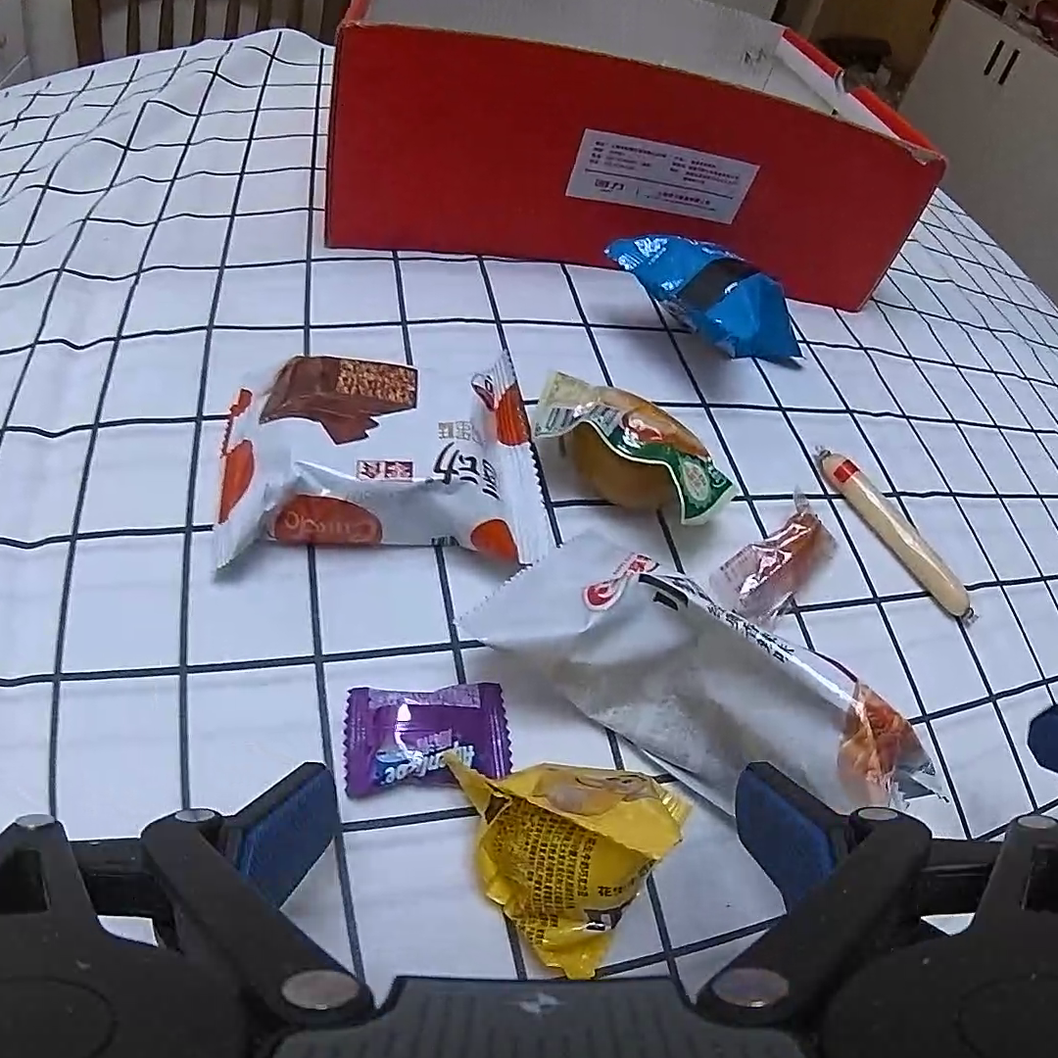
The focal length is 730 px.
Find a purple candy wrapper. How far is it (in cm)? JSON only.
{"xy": [395, 734], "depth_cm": 17.6}
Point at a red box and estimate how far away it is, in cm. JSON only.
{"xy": [476, 75], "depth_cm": 21.6}
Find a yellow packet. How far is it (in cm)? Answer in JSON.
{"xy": [569, 841], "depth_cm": 13.5}
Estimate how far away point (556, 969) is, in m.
0.15
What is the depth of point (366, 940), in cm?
15.2
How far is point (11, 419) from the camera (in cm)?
20.2
